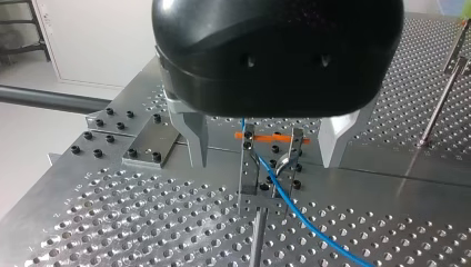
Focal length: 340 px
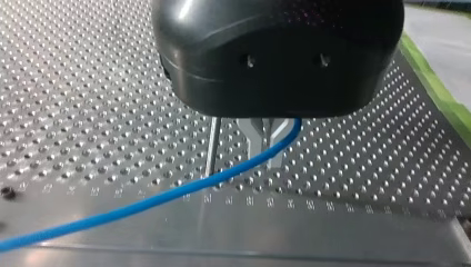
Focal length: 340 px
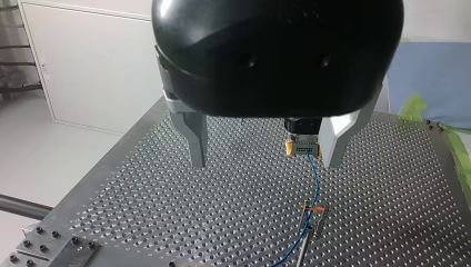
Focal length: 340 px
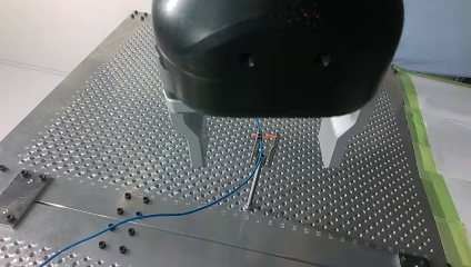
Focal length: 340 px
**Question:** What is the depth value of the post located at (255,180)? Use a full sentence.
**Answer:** The post located at (255,180) has a depth from the camera of 52.6 cm.

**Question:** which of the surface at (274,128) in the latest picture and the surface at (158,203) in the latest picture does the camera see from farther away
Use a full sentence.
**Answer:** Ranking the surface at (274,128) in the latest picture and the surface at (158,203) in the latest picture by depth, the farther comes out as the surface at (274,128) in the latest picture.

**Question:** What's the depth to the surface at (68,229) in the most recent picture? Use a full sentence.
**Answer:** The surface at (68,229) in the most recent picture is at a depth of 49.6 cm.

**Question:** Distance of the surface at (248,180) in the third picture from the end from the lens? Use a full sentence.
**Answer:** Relative to the camera, the surface at (248,180) in the third picture from the end sits at a depth of 34.2 cm.

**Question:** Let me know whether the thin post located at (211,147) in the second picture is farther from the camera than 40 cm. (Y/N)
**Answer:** N.

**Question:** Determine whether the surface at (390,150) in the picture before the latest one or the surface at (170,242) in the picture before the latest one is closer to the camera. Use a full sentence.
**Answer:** Looking at the surface at (390,150) in the picture before the latest one and the surface at (170,242) in the picture before the latest one, the camera sits closer to the surface at (170,242) in the picture before the latest one.

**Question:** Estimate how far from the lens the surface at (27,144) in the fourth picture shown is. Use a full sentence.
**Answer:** The surface at (27,144) in the fourth picture shown appears at a camera distance of 60.0 cm.

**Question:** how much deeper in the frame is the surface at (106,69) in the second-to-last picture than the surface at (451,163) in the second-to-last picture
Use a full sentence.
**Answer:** Depth-wise, the surface at (106,69) in the second-to-last picture exceeds the surface at (451,163) in the second-to-last picture by 91.2 cm.

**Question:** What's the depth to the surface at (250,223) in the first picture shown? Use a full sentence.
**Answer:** The surface at (250,223) in the first picture shown is at a depth of 34.5 cm.

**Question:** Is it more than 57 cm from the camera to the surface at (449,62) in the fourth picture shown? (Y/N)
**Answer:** Y.

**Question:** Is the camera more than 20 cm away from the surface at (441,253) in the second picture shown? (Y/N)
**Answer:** Y.

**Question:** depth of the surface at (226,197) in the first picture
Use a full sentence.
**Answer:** The surface at (226,197) in the first picture appears at a camera distance of 37.1 cm.

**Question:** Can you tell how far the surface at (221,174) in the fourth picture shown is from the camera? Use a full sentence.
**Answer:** From the lens, the surface at (221,174) in the fourth picture shown is about 61.5 cm away.

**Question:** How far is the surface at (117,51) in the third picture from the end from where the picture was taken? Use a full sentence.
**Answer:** The surface at (117,51) in the third picture from the end lies at roughly 47.2 cm from the camera.

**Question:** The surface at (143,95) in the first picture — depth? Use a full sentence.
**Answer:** Relative to the camera, the surface at (143,95) in the first picture sits at a depth of 53.3 cm.

